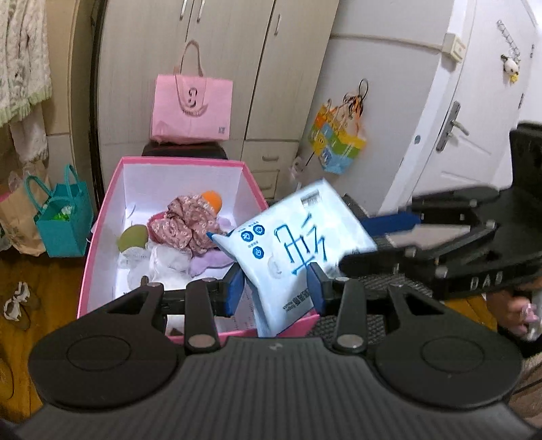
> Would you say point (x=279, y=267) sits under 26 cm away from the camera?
yes
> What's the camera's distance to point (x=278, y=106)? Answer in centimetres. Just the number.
119.3
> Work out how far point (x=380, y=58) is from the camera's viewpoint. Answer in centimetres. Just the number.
84.2
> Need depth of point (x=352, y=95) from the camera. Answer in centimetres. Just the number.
95.9
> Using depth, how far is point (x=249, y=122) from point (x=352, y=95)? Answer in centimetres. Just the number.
50.3
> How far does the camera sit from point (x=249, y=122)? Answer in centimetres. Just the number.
117.8
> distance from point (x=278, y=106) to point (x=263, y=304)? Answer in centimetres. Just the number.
118.9
